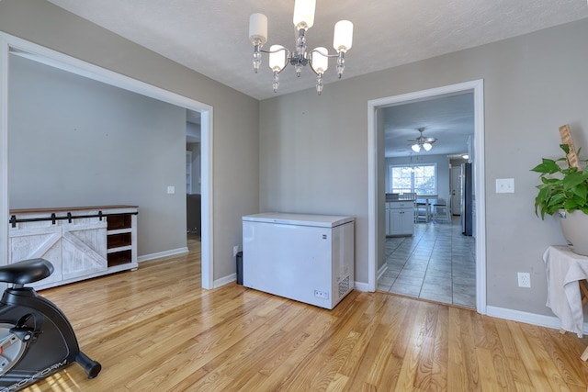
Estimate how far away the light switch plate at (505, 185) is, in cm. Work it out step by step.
Edges: (495, 185), (514, 185)
Real span ≈ 16.4 cm
Span in pixels = 514 − 495 = 19 px
Focal length ≈ 250 px
Distance from the camera = focal length × real span ÷ span in pixels = 250 × 16.4 ÷ 19 = 215.8 cm
